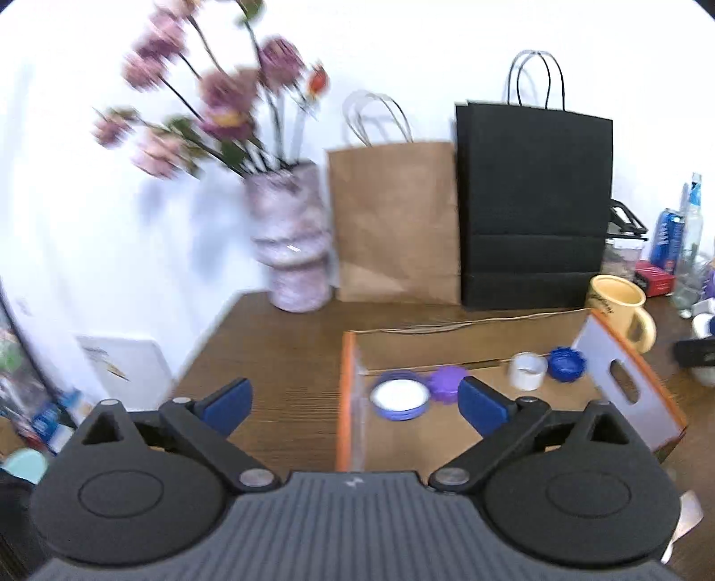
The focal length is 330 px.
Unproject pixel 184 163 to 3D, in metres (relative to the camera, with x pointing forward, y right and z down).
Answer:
(0.400, -0.243, -0.191)

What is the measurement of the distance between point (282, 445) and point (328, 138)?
0.481 meters

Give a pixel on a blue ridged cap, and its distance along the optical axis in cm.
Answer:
(566, 363), 35.9 cm

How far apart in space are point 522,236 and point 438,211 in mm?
139

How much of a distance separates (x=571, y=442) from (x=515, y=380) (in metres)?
0.339

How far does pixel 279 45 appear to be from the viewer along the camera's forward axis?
0.304 m

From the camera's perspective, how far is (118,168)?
1.909 ft

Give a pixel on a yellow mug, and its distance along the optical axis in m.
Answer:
(621,308), 0.363 m

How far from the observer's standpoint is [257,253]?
0.528m

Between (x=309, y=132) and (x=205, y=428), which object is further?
(x=309, y=132)

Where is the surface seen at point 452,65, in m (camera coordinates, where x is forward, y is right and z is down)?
(0.441, 0.161, -0.388)

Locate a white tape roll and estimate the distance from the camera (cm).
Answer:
(527, 370), 35.9 cm

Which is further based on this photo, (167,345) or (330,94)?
(167,345)

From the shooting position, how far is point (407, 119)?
0.499 meters

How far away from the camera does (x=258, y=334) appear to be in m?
0.529

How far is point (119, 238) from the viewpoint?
0.674 metres

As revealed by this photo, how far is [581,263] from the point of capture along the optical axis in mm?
466

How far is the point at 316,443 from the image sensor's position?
0.333 meters

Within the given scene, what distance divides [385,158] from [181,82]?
42.5cm

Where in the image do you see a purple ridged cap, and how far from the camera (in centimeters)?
(447,384), 36.8 centimeters

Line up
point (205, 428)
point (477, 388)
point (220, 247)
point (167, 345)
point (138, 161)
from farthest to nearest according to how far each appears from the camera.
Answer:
point (167, 345)
point (220, 247)
point (138, 161)
point (477, 388)
point (205, 428)
